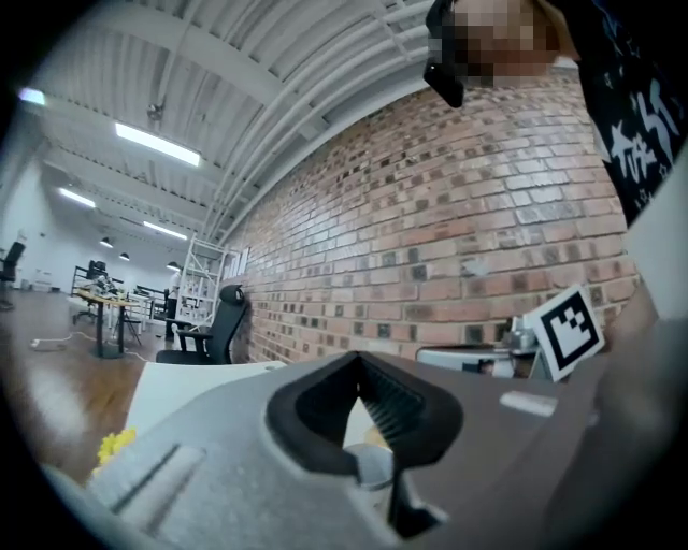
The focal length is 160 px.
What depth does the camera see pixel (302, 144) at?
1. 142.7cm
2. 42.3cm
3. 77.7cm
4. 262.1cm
1
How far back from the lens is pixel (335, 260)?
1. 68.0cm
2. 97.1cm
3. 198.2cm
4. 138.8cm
1
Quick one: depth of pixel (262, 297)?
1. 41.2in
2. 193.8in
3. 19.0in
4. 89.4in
1
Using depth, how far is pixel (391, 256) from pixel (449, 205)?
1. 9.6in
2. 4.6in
1
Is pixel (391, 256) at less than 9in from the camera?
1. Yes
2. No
2
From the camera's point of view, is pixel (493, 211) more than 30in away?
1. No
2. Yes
1
